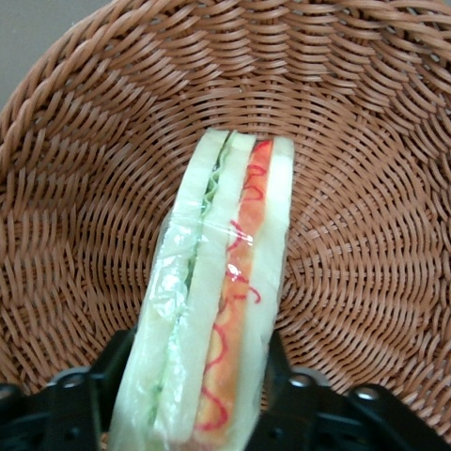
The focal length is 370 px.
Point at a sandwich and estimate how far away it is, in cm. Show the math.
Pixel: (215, 311)
Opposite edges: (148, 285), (277, 308)
Apparent size = sqrt((277 - 148)^2 + (308 - 285)^2) = 131 px
Actual size: about 4.8 cm
Depth = focal length * actual size / apparent size = 370 * 4.8 / 131 = 13.6 cm
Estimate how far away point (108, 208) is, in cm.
21.3
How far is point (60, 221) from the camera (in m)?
0.208
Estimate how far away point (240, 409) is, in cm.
12.2
